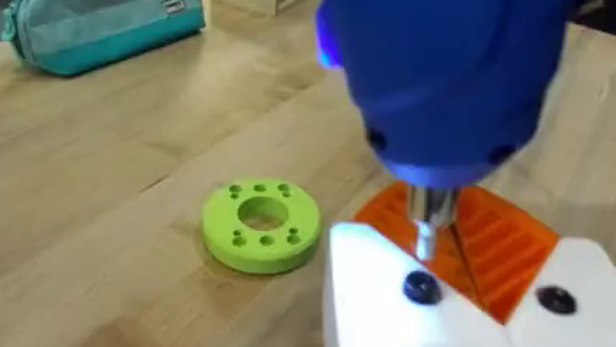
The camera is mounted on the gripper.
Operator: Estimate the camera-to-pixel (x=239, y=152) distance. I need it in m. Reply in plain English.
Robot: Pixel (x=239, y=152) lies at roughly 0.472 m from the camera.
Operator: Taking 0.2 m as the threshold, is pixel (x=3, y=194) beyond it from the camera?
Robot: yep
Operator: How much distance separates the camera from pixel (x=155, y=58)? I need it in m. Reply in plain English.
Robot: The distance from the camera to pixel (x=155, y=58) is 0.593 m.
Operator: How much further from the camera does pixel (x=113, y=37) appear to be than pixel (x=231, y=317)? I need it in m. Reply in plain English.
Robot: The additional distance from the camera to pixel (x=113, y=37), beyond pixel (x=231, y=317), is 0.228 m.
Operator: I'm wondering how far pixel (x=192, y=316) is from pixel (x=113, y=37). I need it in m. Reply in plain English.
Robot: Pixel (x=113, y=37) and pixel (x=192, y=316) sit about 0.358 m from each other.
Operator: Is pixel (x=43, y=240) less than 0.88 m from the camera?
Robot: yep
